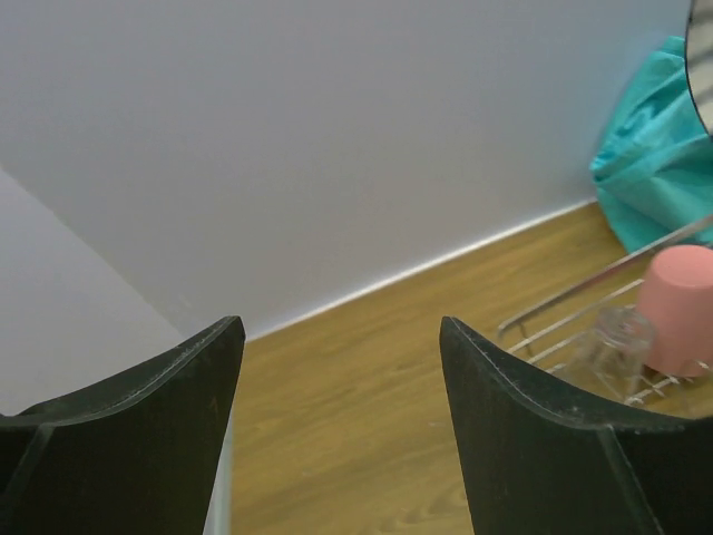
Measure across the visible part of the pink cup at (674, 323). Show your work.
Physical size ~ 11.8 cm
Edge pixels: (674, 246), (674, 375)
Size in the image = 375 - 246 = 129 px
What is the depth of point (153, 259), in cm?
55.5
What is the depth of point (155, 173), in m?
0.485
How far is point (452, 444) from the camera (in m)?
0.458
